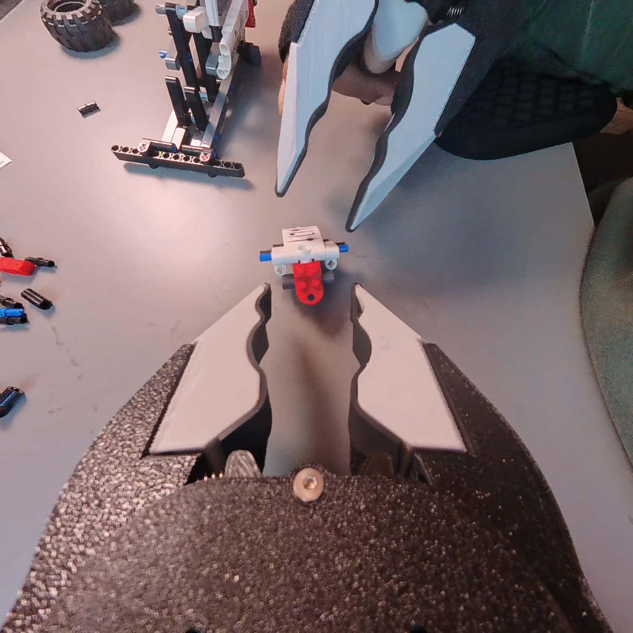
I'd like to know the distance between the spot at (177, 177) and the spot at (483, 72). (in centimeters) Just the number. 21.0
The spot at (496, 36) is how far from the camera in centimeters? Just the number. 12.6
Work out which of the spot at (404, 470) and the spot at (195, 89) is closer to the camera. spot at (404, 470)
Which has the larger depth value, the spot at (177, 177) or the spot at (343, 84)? spot at (177, 177)
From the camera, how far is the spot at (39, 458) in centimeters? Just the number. 13.9
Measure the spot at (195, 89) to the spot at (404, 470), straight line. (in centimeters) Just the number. 26.4
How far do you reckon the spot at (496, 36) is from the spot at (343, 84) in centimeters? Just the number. 8.8
